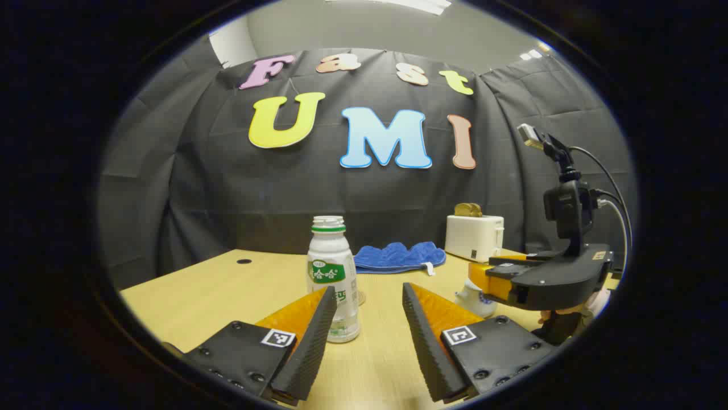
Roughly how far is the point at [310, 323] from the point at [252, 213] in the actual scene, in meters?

0.707

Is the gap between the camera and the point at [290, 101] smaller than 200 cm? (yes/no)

Yes

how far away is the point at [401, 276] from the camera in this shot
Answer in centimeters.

46.0

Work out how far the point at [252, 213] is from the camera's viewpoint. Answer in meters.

0.643

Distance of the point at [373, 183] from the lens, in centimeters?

66.8

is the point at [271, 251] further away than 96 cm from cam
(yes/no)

No

